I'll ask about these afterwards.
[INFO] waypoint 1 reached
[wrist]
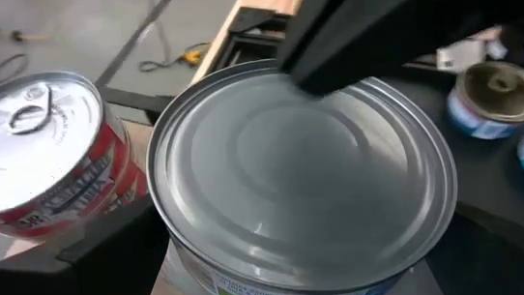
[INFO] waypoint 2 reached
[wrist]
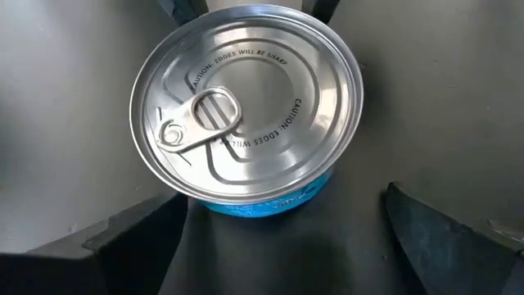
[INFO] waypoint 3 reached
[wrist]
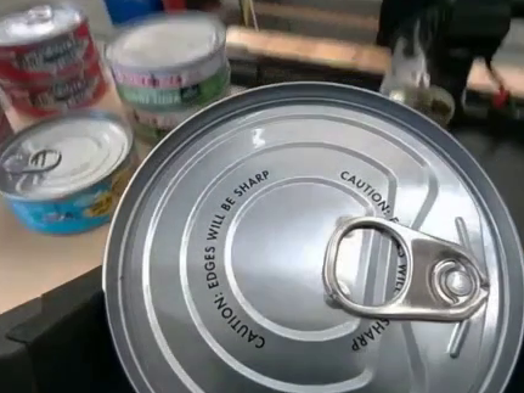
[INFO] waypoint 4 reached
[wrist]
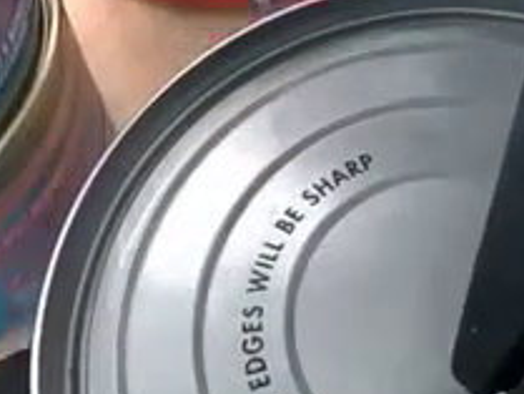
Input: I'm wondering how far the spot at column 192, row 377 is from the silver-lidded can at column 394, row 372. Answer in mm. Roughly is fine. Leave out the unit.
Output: 20
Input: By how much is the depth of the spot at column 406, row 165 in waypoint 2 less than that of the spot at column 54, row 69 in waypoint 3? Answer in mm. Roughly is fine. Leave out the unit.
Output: 199
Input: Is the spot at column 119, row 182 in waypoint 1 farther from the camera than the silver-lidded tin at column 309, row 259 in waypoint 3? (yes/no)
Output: yes
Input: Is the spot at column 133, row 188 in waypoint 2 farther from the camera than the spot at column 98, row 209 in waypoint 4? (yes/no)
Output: yes
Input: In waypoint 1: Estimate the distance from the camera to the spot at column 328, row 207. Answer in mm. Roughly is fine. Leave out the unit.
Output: 80
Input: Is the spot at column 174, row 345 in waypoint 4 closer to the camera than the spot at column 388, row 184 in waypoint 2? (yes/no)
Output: yes
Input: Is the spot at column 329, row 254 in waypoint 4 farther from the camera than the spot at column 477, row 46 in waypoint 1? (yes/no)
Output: no
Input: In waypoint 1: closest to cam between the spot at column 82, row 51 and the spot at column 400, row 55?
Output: spot at column 400, row 55
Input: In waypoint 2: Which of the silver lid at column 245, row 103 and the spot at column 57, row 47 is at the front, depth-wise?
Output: silver lid at column 245, row 103
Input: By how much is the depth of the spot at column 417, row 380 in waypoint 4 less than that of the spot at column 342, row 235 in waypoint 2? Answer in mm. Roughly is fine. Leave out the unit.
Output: 21
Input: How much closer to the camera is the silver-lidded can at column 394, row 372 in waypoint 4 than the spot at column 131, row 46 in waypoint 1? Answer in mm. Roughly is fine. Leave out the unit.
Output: 1704
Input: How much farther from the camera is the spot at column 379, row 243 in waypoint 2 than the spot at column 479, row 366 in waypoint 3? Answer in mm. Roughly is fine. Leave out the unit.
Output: 23
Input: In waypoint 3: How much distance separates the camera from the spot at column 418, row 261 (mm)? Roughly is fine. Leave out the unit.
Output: 77
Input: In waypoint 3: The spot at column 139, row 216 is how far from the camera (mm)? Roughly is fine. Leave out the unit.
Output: 88
